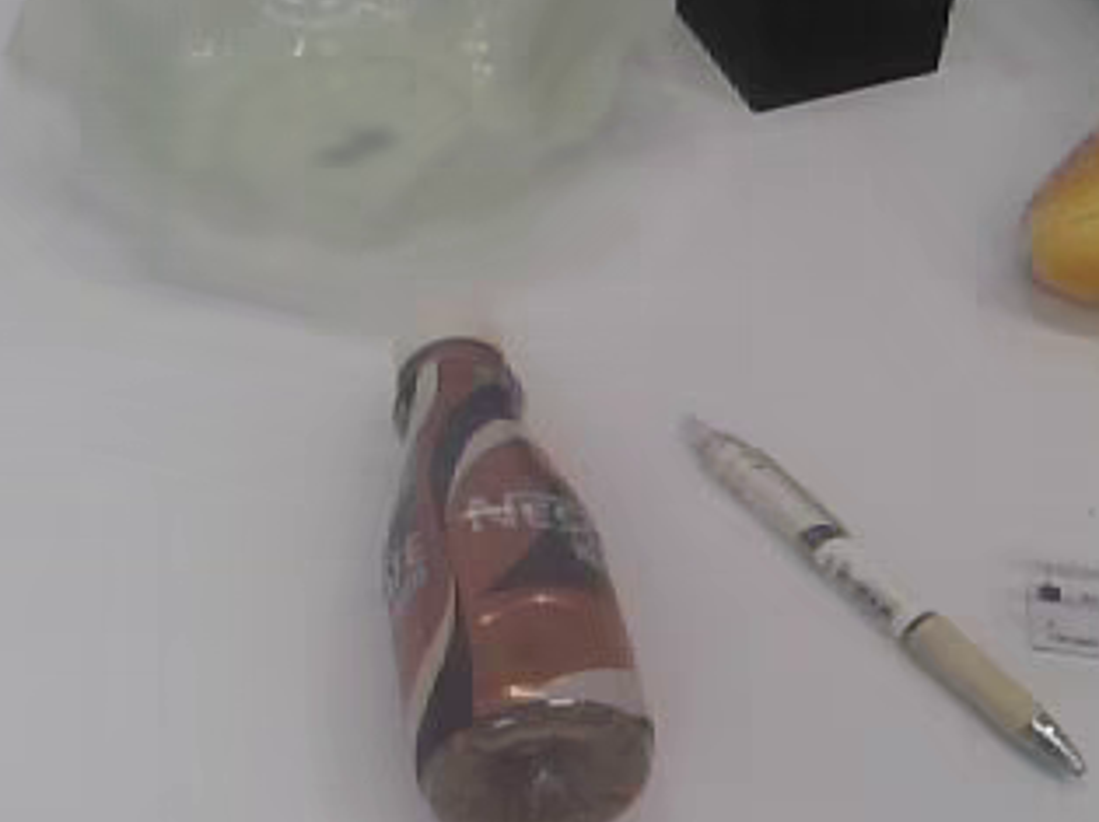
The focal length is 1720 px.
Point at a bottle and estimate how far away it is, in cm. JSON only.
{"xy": [526, 708], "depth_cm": 38.6}
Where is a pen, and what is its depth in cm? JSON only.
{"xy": [736, 463], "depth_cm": 49.5}
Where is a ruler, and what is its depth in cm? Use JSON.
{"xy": [1086, 610], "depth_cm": 46.3}
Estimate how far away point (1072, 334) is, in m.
0.532
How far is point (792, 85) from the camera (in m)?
0.611
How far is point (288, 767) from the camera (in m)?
0.447
